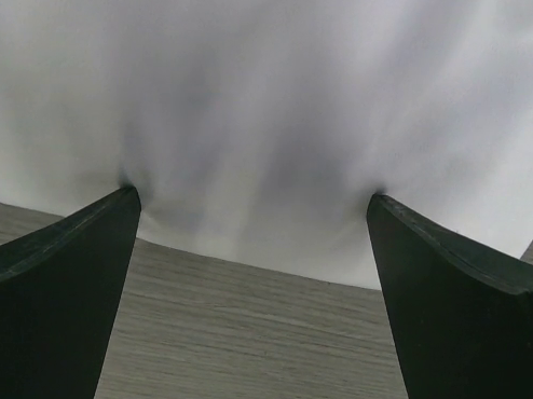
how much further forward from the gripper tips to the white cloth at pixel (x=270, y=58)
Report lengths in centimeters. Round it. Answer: 2 cm
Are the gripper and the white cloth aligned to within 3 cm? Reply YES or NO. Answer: NO
